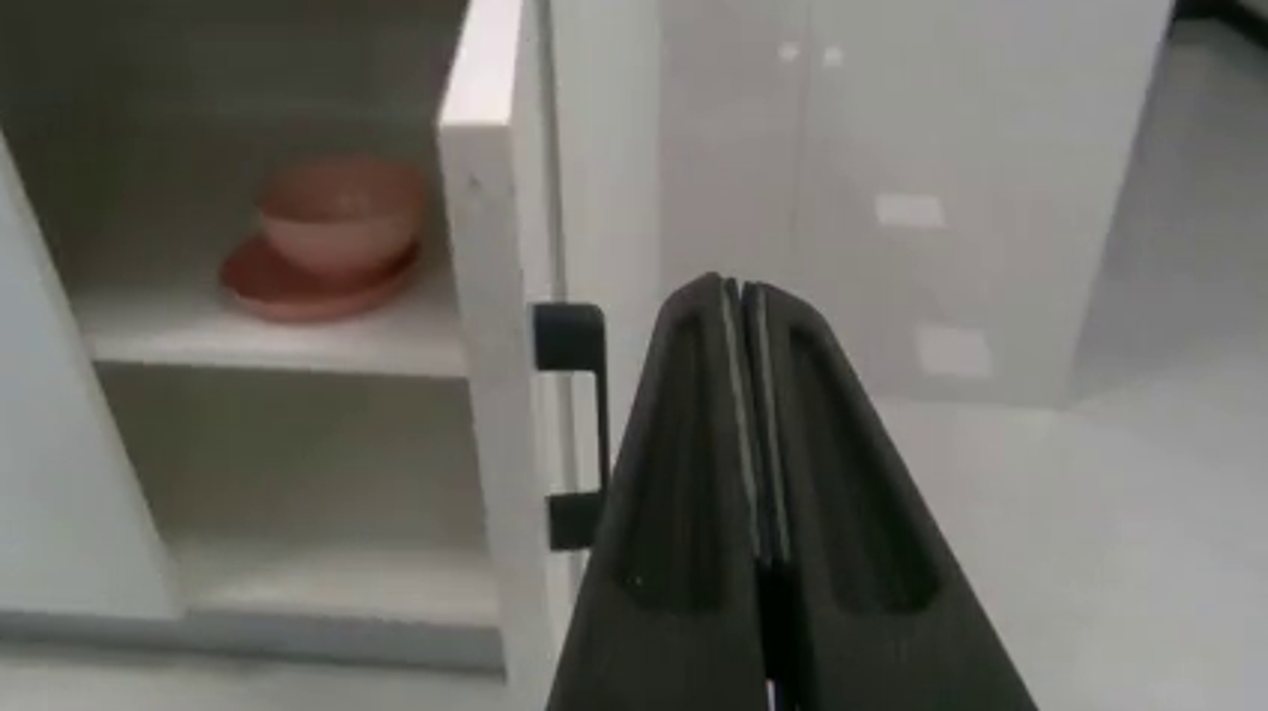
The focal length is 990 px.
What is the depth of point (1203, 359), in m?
1.55
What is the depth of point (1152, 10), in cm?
113.7
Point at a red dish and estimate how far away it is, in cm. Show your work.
Pixel: (273, 291)
Endpoints: (219, 276), (404, 287)
Size in the image = √((404 - 219)² + (287 - 276)²) = 185 px
Physical size ≈ 15.7 cm
Depth = focal length · physical size / size in the image = 990 · 15.7 / 185 = 84.0 cm
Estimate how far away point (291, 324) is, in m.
0.80
